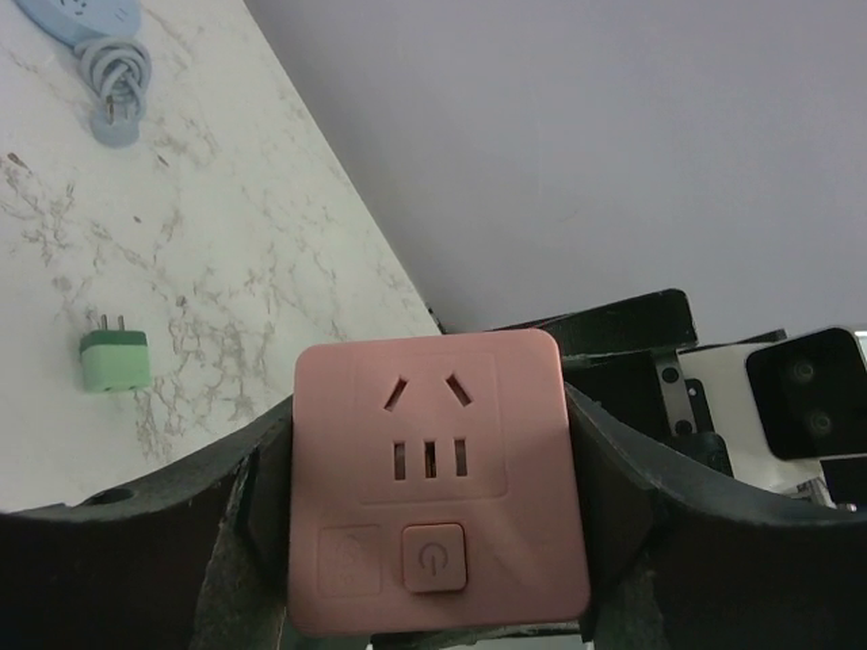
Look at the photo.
Is 65 cm more than the distance from the fingertips to the small green plug? (yes/no)
Yes.

Estimate the straight-line distance from the gripper tips to the power button. [cm]
About 5.7 cm from the power button.

